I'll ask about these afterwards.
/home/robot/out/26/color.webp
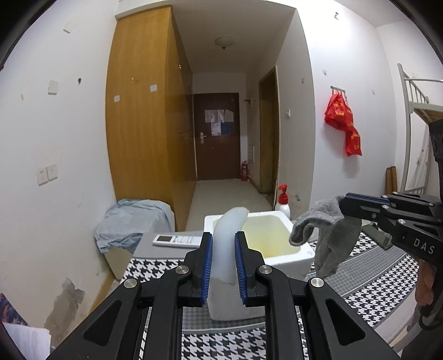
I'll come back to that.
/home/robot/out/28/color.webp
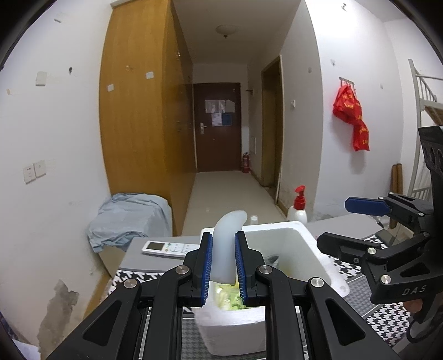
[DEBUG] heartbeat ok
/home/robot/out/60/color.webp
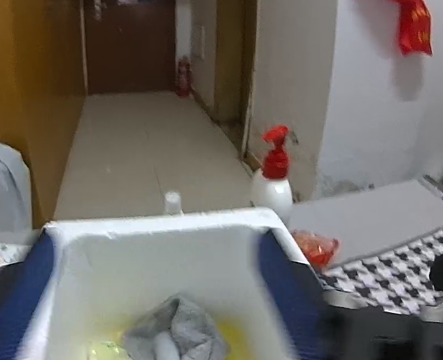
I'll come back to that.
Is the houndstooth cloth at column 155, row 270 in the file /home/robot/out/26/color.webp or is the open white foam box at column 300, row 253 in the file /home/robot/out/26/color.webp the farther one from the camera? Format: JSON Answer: {"result": "houndstooth cloth"}
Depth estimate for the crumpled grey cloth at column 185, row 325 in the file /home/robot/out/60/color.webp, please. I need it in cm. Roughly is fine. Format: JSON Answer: {"result_cm": 26}
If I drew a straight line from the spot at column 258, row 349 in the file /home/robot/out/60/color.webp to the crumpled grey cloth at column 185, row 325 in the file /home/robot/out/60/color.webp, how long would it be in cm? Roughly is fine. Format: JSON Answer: {"result_cm": 6}
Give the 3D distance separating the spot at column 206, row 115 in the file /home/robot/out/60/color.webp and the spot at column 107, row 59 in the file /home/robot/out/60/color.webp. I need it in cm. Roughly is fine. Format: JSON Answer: {"result_cm": 134}
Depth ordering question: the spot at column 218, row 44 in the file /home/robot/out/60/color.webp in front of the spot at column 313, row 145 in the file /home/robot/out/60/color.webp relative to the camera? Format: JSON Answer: {"result": false}
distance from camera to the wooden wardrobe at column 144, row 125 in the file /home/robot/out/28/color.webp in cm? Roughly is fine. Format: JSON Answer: {"result_cm": 113}
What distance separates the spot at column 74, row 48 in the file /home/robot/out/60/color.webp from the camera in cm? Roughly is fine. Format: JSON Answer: {"result_cm": 254}
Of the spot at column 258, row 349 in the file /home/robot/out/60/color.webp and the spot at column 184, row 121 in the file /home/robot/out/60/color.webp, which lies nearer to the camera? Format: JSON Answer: {"result": "spot at column 258, row 349 in the file /home/robot/out/60/color.webp"}
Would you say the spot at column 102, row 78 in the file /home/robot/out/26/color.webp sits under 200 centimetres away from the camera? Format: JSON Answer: {"result": true}
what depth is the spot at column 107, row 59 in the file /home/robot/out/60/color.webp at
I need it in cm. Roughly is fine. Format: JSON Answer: {"result_cm": 337}
